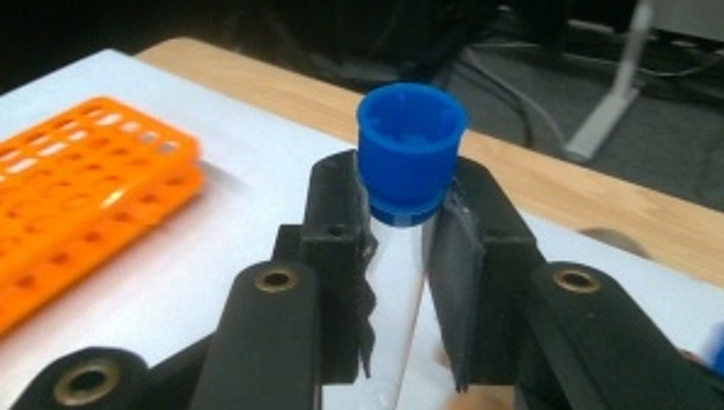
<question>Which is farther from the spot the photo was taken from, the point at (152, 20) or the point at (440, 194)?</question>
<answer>The point at (152, 20).</answer>
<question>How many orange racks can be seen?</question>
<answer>One</answer>
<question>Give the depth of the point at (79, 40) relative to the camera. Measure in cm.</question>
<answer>121.1 centimetres, roughly.</answer>
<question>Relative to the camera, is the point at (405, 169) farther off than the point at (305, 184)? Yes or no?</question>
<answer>No.</answer>
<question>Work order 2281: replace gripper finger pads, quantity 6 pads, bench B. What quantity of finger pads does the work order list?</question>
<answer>The work order lists 6 pads.</answer>
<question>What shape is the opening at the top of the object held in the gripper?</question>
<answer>Round</answer>
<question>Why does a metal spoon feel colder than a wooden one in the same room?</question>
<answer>Metal conducts heat away from your hand faster than wood does.</answer>
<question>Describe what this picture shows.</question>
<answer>A black robot gripper holds a small blue plastic piece above a white surface, with an orange rack of holes off to the left.</answer>
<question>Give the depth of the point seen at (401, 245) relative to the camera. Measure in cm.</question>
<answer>Depth: 8.3 centimetres.</answer>
